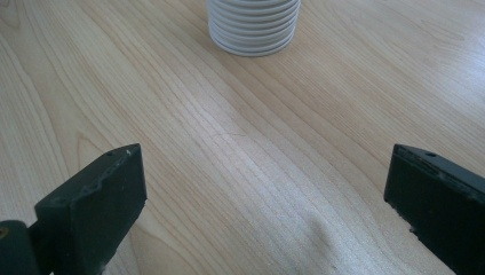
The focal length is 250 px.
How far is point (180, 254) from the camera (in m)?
0.127
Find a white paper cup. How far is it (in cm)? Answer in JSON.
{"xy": [252, 25], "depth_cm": 17.3}
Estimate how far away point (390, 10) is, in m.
0.225
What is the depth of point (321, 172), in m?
0.148
